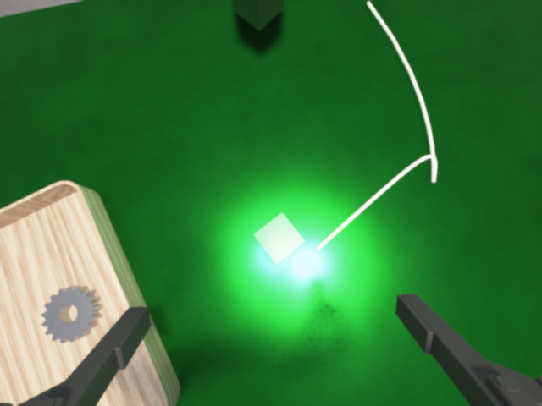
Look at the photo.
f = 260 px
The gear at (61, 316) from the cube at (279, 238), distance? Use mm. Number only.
199

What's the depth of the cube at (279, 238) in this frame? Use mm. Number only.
222

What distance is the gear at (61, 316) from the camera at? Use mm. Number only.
228

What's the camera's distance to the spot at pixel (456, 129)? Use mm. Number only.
276

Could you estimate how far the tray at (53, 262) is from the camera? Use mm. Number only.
246

